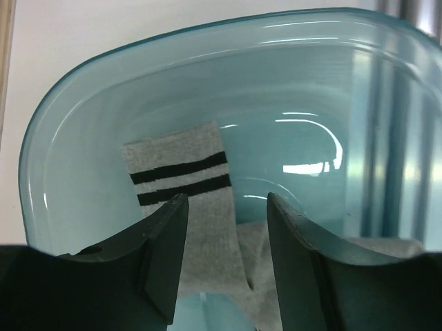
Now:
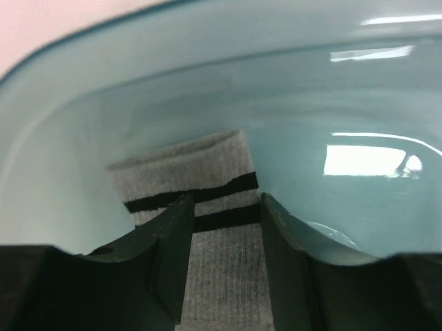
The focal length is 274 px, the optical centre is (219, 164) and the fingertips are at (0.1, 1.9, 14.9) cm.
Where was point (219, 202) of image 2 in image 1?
[200, 174]
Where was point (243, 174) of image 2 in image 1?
[216, 153]
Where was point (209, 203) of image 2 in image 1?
[192, 174]
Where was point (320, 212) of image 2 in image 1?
[269, 172]
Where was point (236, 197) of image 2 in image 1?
[212, 170]
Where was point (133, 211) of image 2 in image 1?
[137, 182]
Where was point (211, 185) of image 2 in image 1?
[194, 159]
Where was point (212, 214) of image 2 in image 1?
[195, 183]
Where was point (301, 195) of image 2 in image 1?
[255, 161]
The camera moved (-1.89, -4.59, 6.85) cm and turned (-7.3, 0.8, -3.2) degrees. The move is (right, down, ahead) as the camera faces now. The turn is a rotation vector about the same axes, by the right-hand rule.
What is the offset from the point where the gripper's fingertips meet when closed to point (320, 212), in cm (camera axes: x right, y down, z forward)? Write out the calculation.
In image 1: (269, 172)
Lens distortion: small
Without the rotation = (269, 172) rotated by (7.3, -0.8, 3.2) degrees = (266, 140)
Shift in y = 140 - 212 = -72 px
Pixels from centre = 140 - 164 = -24 px
Depth = (focal length * move down - pixels from centre * move ahead) / shift = (274 * (-4.59) - (-24) * 6.85) / (-72) = (-1257.66 - (-164.4)) / (-72) = -1093.26 / (-72) = 15.2 cm
Right of the camera = (x - centre x) * depth / focal length = (320 - 219) * 15.2 / 274 = 5.6 cm
Down from the camera = (y - centre y) * depth / focal length = (212 - 164) * 15.2 / 274 = 2.7 cm
Offset = (right, down, depth) - fingertips = (5.6, 2.7, 15.2) - (0.1, 1.9, 14.9) = (5.5, 0.8, 0.3) cm
If I closed now, would that point be between the fingertips? no
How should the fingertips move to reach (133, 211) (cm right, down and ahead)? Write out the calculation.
In image 1: (137, 182)
Lens distortion: small
Without the rotation = (137, 182) rotated by (7.3, -0.8, 3.2) degrees = (133, 142)
Shift in y = 142 - 211 = -69 px
Pixels from centre = 142 - 164 = -22 px
Depth = (focal length * move down - pixels from centre * move ahead) / shift = (274 * (-4.59) - (-22) * 6.85) / (-69) = (-1257.66 - (-150.7)) / (-69) = -1106.96 / (-69) = 16.0 cm
Right of the camera = (x - centre x) * depth / focal length = (133 - 219) * 16.0 / 274 = -5.0 cm
Down from the camera = (y - centre y) * depth / focal length = (211 - 164) * 16.0 / 274 = 2.7 cm
Offset = (right, down, depth) - fingertips = (-5.0, 2.7, 16.0) - (0.1, 1.9, 14.9) = (-5.1, 0.8, 1.1) cm
If I closed now, would that point be between the fingertips? no
